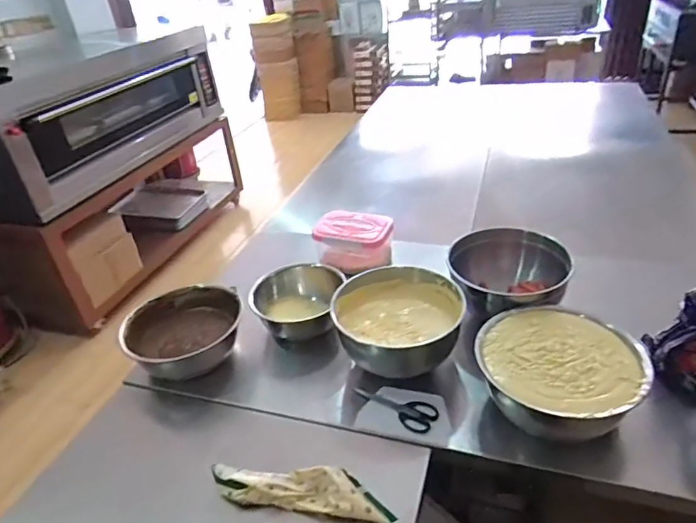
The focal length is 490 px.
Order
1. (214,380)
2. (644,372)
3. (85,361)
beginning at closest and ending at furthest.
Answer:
1. (644,372)
2. (214,380)
3. (85,361)

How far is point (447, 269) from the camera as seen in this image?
47.69 inches

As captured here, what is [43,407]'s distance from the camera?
2007 mm

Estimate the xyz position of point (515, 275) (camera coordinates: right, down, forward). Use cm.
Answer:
(43.7, 3.5, 127.5)

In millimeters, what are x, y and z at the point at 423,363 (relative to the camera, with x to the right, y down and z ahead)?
(161, 216, 1041)

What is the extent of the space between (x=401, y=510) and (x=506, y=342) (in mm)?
399

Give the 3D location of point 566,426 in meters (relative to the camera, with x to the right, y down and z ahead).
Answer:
(0.393, 0.297, 0.880)

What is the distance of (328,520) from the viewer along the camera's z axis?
85.4cm

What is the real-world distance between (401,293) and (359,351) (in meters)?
0.18

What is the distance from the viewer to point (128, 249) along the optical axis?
2662 millimetres

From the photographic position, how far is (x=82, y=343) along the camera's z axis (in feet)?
8.18

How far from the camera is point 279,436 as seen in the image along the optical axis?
3.323 ft

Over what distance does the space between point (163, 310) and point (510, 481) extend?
3.413 feet

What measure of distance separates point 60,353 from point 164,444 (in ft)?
5.44

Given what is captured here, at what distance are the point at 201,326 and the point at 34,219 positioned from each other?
1539 mm

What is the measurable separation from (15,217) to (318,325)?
1849 millimetres

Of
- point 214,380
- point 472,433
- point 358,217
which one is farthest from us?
point 358,217

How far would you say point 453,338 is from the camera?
107.7cm

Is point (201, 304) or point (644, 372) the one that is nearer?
point (644, 372)

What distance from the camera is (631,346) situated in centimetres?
94.5

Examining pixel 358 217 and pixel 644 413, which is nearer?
pixel 644 413

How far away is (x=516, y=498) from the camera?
134.9 cm

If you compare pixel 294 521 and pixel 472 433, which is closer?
pixel 294 521
